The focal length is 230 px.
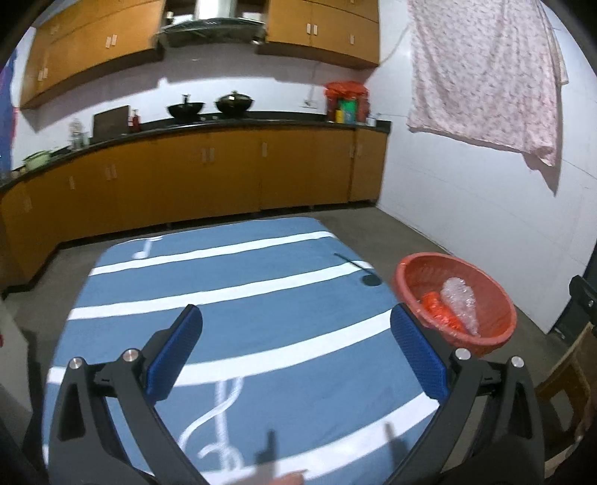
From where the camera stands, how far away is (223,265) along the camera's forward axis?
403mm

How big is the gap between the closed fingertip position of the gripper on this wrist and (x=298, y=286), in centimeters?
23.7

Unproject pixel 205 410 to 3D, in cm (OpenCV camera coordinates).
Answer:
(-9.5, 17.0, 17.7)

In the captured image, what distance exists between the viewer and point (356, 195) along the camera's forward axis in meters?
2.06

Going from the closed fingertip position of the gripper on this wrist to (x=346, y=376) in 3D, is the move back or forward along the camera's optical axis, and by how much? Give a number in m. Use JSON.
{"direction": "forward", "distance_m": 0.095}

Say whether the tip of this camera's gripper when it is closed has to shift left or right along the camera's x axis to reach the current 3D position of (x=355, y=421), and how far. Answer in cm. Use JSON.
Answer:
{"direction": "right", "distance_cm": 5.8}

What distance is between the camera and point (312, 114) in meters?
2.07

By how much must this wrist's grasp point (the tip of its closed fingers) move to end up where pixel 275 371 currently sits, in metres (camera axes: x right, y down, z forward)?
(-0.026, 0.108, 0.100)

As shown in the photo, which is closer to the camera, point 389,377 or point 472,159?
point 389,377

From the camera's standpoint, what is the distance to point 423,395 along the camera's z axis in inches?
7.45

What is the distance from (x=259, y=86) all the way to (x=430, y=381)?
2.33 m

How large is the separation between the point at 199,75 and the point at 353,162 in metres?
1.63

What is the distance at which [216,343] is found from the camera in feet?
0.84

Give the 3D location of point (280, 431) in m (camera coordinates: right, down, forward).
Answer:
(-0.017, 0.179, 0.166)

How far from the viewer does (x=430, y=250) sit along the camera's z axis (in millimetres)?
1509

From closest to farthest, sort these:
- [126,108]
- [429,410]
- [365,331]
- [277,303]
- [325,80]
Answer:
[429,410] → [365,331] → [277,303] → [126,108] → [325,80]

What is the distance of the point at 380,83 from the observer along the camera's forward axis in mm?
1737

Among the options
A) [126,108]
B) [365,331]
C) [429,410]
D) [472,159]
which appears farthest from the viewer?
[126,108]

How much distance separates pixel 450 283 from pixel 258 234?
40.9 centimetres

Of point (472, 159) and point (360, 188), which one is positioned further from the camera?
point (360, 188)

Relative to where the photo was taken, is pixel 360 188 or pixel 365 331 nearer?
pixel 365 331

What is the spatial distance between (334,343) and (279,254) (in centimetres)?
22.0

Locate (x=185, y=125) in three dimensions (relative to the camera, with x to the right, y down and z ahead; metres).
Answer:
(-0.793, -0.843, 1.315)

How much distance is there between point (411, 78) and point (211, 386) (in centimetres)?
222.6

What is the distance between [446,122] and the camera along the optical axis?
48.38 inches

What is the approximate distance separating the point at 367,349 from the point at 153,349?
25.4 centimetres

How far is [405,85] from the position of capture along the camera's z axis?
1.48m
